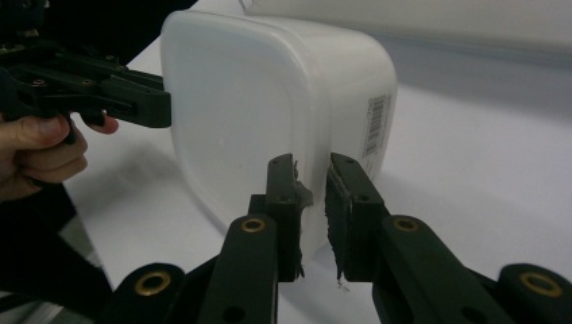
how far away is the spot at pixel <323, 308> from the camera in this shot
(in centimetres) 16
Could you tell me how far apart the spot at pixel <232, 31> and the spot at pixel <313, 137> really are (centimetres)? 6
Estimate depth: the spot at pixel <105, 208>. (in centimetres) 28
